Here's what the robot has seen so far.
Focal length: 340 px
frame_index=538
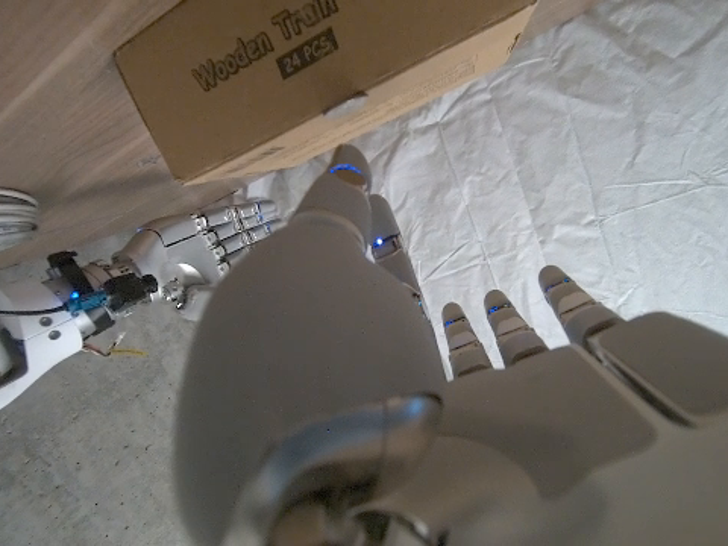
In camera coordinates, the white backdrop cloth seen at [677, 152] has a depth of 53 centimetres.
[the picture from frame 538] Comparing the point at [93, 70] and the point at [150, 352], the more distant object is the point at [150, 352].
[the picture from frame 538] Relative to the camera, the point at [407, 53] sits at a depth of 16 centimetres.
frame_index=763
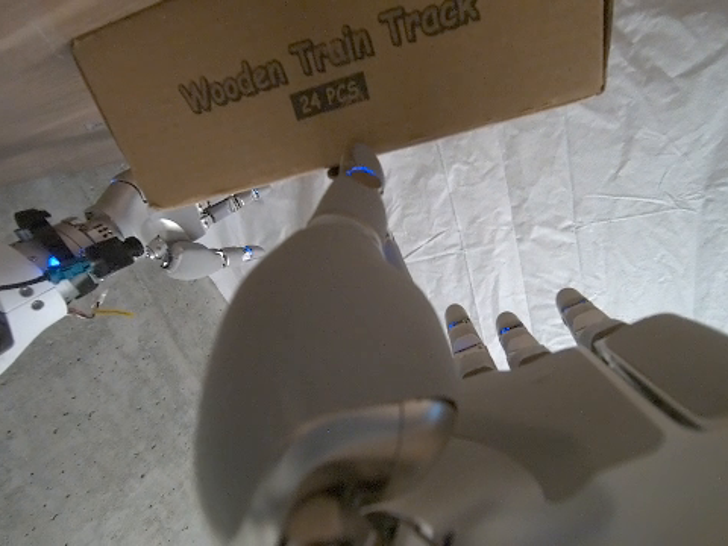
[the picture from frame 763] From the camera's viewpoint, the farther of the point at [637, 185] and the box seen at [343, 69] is the point at [637, 185].
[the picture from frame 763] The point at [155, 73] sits 15 centimetres from the camera.
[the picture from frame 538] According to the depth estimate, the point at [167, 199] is 65 centimetres from the camera.
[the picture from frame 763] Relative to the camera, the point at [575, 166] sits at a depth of 60 centimetres.
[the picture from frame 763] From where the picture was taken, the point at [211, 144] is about 16 centimetres away.
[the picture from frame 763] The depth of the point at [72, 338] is 75 centimetres.
